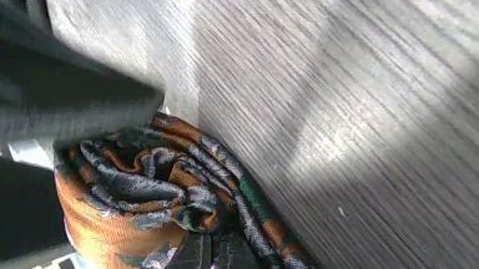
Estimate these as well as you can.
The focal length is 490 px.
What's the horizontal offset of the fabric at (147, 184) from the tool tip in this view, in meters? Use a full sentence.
Relative to the jaws, the side-to-side position of the fabric at (147, 184) is 0.020 meters to the left.
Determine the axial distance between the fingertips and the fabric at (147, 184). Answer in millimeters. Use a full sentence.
Along the gripper's pointing direction, the fabric at (147, 184) lies ahead of the fingertips by 5 millimeters.
